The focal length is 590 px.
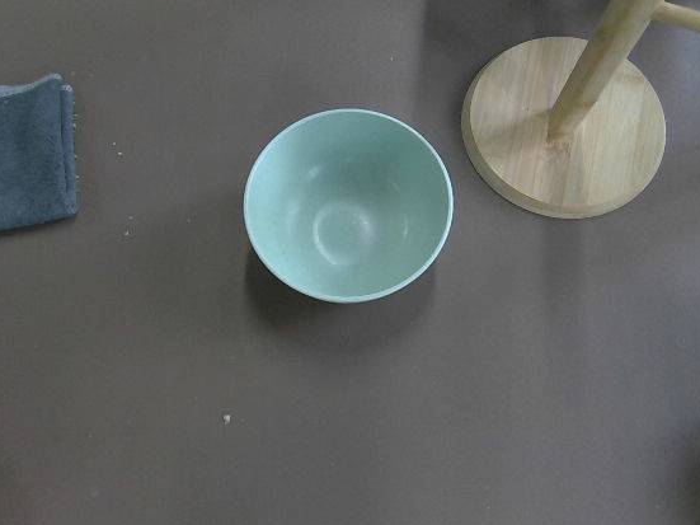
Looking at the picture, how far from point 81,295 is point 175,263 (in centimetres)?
7.1

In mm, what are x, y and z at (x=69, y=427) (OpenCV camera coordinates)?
(-189, 111, 393)

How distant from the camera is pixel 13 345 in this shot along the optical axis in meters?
0.411

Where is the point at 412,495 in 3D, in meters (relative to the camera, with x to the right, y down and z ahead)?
(0.040, 0.148, 0.375)

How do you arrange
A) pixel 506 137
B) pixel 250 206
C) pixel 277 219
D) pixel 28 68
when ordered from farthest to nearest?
pixel 28 68 > pixel 506 137 > pixel 277 219 > pixel 250 206

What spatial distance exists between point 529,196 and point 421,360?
0.141m

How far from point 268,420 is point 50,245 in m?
0.209

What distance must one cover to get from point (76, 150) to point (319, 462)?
30.0 cm

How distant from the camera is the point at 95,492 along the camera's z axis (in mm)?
380

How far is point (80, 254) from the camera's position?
1.410 ft

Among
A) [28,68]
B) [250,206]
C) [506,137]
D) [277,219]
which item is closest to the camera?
[250,206]

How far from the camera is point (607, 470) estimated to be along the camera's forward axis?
37.7 centimetres

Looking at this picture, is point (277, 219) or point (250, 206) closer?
point (250, 206)

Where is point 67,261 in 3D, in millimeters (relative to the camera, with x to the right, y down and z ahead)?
(-207, -1, 428)

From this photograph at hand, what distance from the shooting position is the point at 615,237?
0.423 metres

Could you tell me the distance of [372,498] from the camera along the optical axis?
1.231 feet

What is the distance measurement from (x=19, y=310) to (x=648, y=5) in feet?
1.452

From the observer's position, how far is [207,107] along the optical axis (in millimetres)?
465

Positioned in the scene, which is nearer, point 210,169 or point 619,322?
point 619,322

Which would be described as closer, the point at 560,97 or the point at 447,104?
the point at 560,97

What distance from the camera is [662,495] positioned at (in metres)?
0.372

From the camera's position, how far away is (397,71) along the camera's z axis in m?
0.470

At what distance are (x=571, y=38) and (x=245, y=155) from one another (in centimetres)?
27.0
